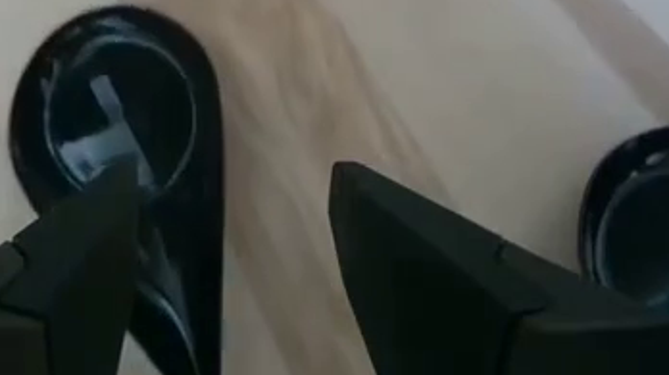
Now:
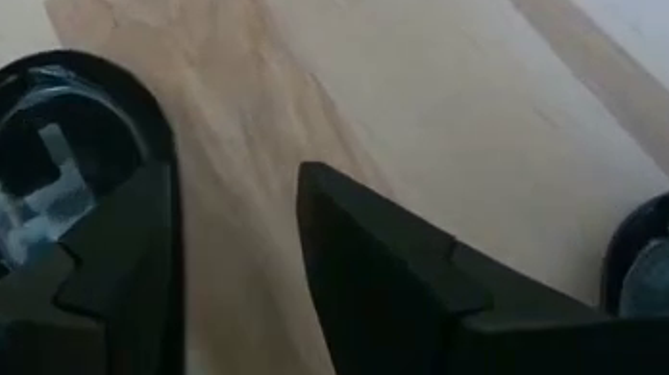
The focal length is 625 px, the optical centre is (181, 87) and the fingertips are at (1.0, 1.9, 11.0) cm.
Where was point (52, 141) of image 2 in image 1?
[103, 94]
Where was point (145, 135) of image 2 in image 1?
[192, 79]
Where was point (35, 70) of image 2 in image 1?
[98, 22]
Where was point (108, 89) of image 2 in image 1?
[162, 39]
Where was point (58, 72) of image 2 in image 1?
[118, 24]
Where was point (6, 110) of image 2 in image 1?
[73, 55]
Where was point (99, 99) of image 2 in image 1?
[153, 46]
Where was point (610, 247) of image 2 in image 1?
[590, 180]
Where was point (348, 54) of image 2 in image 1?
[373, 9]
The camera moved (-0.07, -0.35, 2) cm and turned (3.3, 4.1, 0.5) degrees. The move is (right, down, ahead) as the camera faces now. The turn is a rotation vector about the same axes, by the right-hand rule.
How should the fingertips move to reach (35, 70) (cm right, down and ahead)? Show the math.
In image 1: (98, 22)
Lens distortion: small
With the camera's turn undone = (98, 22) rotated by (-3.3, -4.1, -0.5) degrees = (52, 59)
Disparity in x = 52 - 35 = 17 px
Pixels from centre = 52 - 181 = -129 px
Depth = (focal length × move right - pixels from centre × move ahead) / disparity = (625 × (-0.07) - (-129) × 2) / 17 = (-43.75 - (-258)) / 17 = 214.25 / 17 = 12.6 cm
Right of the camera = (x - centre x) × depth / focal length = (35 - 181) × 12.6 / 625 = -2.9 cm
Down from the camera = (y - centre y) × depth / focal length = (70 - 87) × 12.6 / 625 = -0.3 cm
Offset = (right, down, depth) - fingertips = (-2.9, -0.3, 12.6) - (1.0, 1.9, 11.0) = (-3.9, -2.2, 1.6) cm
Would closing now pinch that exact spot? no
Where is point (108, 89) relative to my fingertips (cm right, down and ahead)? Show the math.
In image 1: (162, 39)
Lens distortion: small
With the camera's turn undone = (162, 39) rotated by (-3.3, -4.1, -0.5) degrees = (117, 75)
Disparity in y = 75 - 89 = -14 px
Pixels from centre = 75 - 87 = -12 px
Depth = (focal length × move down - pixels from centre × move ahead) / disparity = (625 × (-0.35) - (-12) × 2) / (-14) = (-218.75 - (-24)) / (-14) = -194.75 / (-14) = 13.9 cm
Right of the camera = (x - centre x) × depth / focal length = (108 - 181) × 13.9 / 625 = -1.6 cm
Down from the camera = (y - centre y) × depth / focal length = (89 - 87) × 13.9 / 625 = 0.0 cm
Offset = (right, down, depth) - fingertips = (-1.6, 0.0, 13.9) - (1.0, 1.9, 11.0) = (-2.6, -1.9, 2.9) cm
Would closing now pinch that exact spot? no
